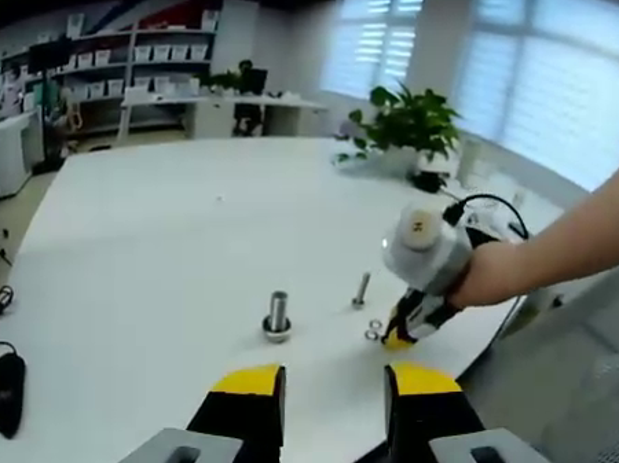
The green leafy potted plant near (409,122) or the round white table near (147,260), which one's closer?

the round white table

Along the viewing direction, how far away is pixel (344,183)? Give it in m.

0.901 meters

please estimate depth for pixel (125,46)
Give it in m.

3.482 meters

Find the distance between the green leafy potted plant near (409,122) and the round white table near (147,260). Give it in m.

0.894 meters

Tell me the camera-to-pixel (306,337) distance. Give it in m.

0.358 meters

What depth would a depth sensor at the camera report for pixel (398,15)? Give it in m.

2.719 meters

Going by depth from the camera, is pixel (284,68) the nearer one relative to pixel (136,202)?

nope

